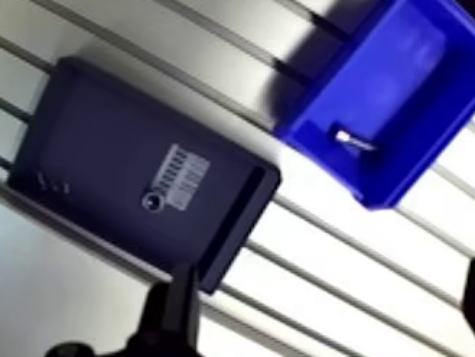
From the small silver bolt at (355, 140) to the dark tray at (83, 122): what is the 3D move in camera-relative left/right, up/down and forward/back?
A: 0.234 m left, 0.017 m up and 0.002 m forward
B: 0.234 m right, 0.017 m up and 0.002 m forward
A: 0.234 m left, 0.017 m up and 0.002 m forward
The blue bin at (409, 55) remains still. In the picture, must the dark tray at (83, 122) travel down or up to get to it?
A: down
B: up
B: up
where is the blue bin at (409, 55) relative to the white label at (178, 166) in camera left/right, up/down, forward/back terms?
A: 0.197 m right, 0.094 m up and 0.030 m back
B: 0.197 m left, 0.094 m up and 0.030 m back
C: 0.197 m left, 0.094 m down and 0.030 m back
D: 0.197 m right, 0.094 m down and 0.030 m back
A: 0.197 m right, 0.094 m up and 0.030 m back
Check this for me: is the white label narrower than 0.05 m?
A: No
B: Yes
B: Yes
